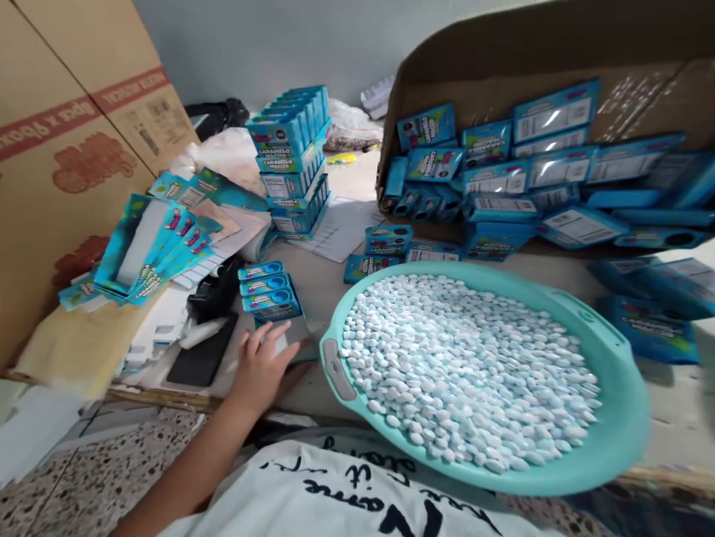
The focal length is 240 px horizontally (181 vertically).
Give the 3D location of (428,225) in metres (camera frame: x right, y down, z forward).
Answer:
(0.142, -0.122, 0.552)

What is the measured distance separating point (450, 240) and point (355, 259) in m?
0.194

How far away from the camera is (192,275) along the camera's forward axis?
1.287 feet

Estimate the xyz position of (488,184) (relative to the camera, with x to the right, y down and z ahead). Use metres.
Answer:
(0.233, -0.207, 0.509)

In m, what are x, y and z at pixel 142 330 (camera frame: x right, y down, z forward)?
(-0.358, 0.138, 0.327)

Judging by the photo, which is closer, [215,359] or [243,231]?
[215,359]

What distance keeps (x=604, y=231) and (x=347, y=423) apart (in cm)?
56.0

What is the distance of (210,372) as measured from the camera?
0.347 metres

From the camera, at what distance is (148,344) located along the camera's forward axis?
32.6cm

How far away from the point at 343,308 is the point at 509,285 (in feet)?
0.811

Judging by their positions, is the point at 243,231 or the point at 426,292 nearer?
the point at 426,292

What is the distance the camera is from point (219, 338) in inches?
14.93

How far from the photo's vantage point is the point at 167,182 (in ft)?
1.605

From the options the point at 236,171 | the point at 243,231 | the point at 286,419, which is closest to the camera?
the point at 286,419

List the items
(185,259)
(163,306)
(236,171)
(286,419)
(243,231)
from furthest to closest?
(236,171), (243,231), (185,259), (163,306), (286,419)

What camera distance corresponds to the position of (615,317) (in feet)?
1.445

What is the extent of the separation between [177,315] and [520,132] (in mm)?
737

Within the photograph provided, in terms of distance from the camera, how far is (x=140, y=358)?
12.54 inches

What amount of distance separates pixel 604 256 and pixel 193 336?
76.9cm

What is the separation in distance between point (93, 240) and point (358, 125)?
2.715ft

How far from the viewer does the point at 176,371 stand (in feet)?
1.128

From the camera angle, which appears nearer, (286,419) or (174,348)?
(286,419)

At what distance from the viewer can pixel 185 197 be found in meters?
0.498
